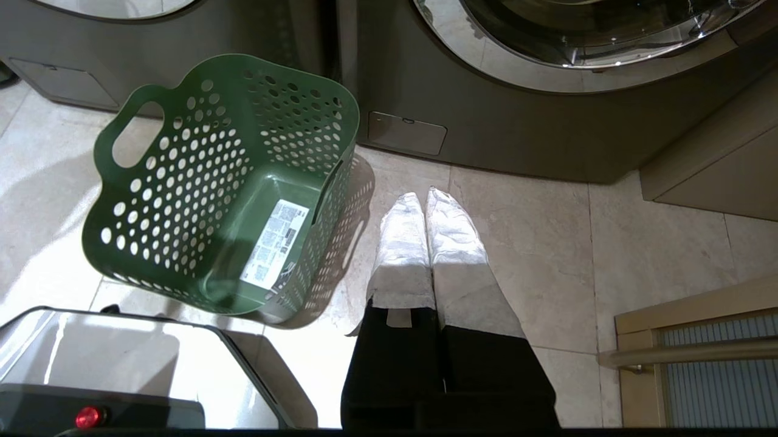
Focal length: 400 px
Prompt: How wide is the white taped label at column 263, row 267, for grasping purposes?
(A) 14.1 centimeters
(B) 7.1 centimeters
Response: (B) 7.1 centimeters

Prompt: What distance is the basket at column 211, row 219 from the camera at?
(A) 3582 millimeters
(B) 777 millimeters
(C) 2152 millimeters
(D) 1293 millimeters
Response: (B) 777 millimeters

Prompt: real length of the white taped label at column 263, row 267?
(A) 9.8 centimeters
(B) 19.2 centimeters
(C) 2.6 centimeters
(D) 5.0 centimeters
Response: (B) 19.2 centimeters

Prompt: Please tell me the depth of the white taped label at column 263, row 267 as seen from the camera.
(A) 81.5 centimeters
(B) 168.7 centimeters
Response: (A) 81.5 centimeters

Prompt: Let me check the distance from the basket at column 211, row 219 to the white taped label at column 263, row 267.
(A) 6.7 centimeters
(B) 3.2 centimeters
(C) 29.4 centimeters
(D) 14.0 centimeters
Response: (D) 14.0 centimeters

